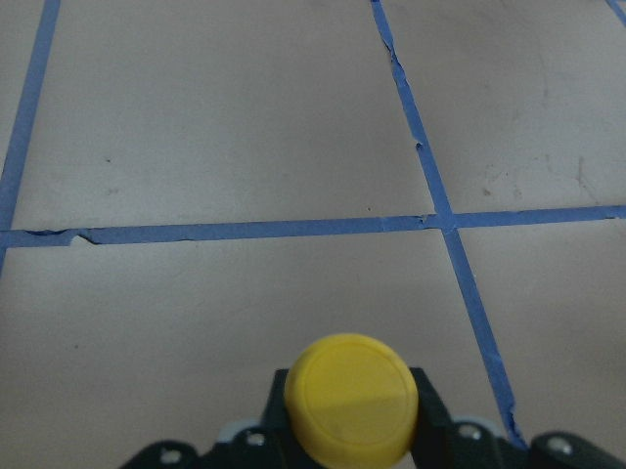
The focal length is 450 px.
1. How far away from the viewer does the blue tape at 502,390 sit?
224 mm
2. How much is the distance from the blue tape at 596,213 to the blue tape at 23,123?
359 mm
